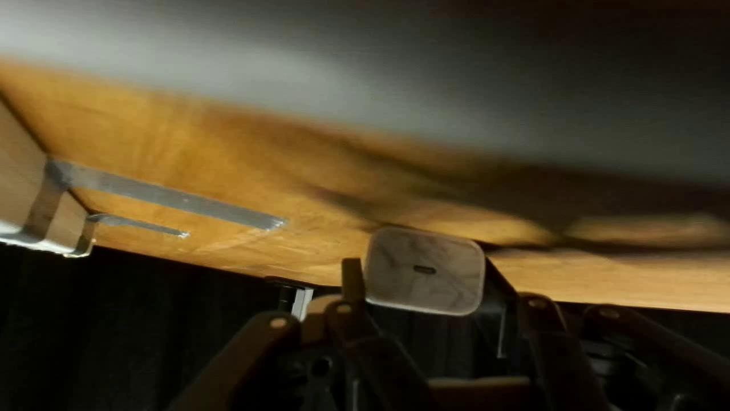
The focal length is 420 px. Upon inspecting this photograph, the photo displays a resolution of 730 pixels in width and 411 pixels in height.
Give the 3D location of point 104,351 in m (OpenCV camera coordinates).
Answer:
(-0.458, 0.250, 0.731)

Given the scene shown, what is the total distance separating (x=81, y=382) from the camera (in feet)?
2.349

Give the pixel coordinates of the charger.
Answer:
(425,268)

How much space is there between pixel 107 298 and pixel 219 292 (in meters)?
0.186

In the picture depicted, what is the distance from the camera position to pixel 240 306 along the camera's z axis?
0.821 meters

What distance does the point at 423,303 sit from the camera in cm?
14.4

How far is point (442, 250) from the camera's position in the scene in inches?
5.87

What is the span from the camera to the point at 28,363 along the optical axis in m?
0.686

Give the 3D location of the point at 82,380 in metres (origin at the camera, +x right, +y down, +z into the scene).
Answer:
(-0.487, 0.295, 0.717)

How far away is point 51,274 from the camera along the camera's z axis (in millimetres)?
708

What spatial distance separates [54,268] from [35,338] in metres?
0.116

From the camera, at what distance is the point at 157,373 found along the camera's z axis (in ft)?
2.486

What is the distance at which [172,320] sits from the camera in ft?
2.539
